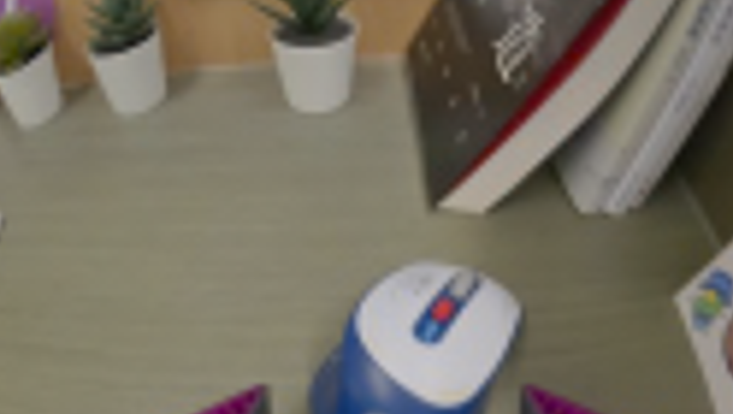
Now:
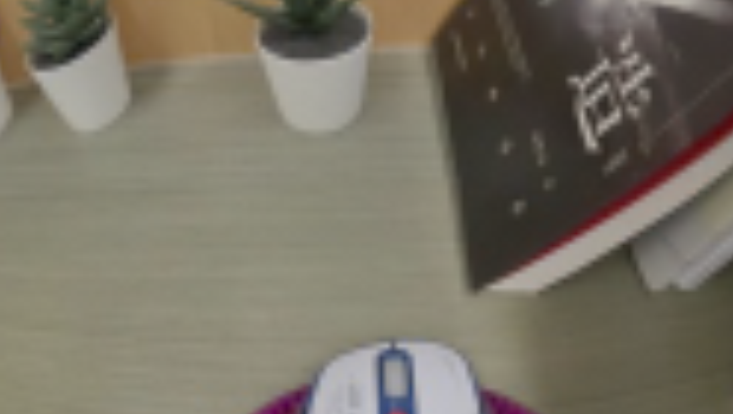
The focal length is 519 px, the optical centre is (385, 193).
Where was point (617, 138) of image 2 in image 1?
[521, 67]
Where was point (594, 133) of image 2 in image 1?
[507, 69]
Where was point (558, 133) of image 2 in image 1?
[487, 80]
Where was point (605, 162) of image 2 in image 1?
[514, 85]
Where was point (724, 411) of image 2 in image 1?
[659, 306]
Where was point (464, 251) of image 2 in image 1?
[425, 185]
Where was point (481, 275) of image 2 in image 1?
[437, 192]
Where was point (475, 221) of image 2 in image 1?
[434, 161]
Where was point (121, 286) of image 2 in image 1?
[155, 213]
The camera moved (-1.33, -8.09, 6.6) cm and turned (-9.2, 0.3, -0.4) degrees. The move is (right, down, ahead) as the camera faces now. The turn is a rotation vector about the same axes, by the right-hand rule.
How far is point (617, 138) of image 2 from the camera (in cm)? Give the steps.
Match in image 1: (521, 67)
Lens distortion: too large to triangulate
Depth by eye ≈ 16.6 cm
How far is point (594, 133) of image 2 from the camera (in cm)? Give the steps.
Match in image 1: (507, 69)
Lens distortion: too large to triangulate
Depth by eye ≈ 17.7 cm
